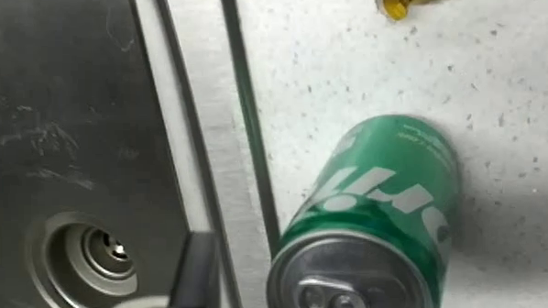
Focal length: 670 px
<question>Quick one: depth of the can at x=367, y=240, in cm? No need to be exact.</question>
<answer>Somewhere near 20 centimetres.</answer>
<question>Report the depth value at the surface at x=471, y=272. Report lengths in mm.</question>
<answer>309 millimetres from the camera.</answer>
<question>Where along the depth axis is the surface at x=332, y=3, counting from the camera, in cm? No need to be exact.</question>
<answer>Roughly 28 centimetres.</answer>
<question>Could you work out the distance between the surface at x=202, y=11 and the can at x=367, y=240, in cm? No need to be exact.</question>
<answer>Close to 14 centimetres.</answer>
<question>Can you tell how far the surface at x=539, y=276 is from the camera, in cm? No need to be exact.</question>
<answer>About 30 centimetres from the camera.</answer>
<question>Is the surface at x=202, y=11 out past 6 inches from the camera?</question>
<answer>yes</answer>
